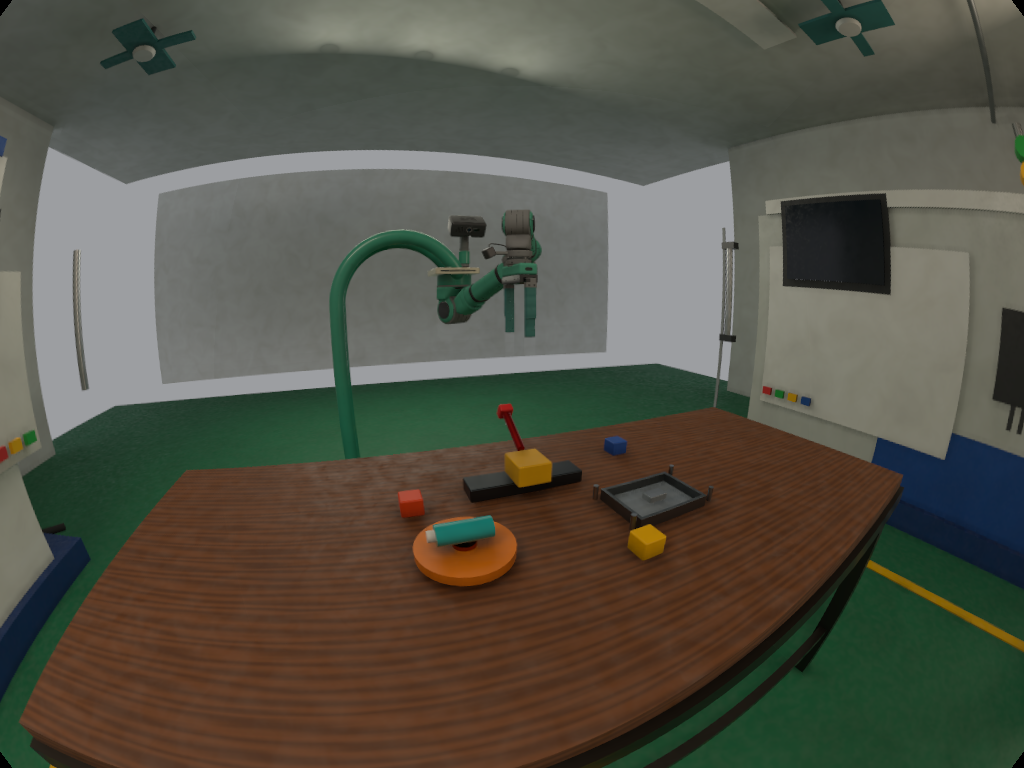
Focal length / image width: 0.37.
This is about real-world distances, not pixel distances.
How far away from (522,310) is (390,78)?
5888mm

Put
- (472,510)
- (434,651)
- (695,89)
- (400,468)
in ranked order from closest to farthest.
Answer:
(434,651) < (472,510) < (400,468) < (695,89)

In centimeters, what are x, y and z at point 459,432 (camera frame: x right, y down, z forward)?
(-52.1, 48.1, 372.7)

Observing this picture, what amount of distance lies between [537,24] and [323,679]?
167.06 inches

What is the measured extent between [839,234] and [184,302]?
32.768 feet

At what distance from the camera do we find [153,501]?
1.863 m

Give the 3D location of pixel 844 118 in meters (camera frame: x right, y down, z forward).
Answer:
(4.202, -3.355, 2.604)

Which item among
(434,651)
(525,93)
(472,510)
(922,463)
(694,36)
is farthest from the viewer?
(525,93)

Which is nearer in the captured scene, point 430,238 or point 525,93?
point 430,238

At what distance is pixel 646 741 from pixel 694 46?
4578 mm

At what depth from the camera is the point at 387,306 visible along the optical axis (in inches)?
293.62

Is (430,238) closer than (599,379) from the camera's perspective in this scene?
Yes

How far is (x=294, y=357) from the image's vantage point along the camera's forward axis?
6.932 metres

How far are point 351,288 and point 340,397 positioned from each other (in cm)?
655.4

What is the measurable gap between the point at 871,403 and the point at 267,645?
3181 mm

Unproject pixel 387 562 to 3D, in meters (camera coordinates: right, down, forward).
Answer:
(-0.216, 0.309, 0.584)

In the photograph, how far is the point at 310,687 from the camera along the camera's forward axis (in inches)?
12.26

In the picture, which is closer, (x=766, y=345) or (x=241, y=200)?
(x=766, y=345)

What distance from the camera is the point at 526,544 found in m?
0.654

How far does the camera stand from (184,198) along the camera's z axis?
520.6cm

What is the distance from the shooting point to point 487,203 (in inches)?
304.68

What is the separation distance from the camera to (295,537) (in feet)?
2.032

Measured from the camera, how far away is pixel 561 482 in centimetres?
87.6
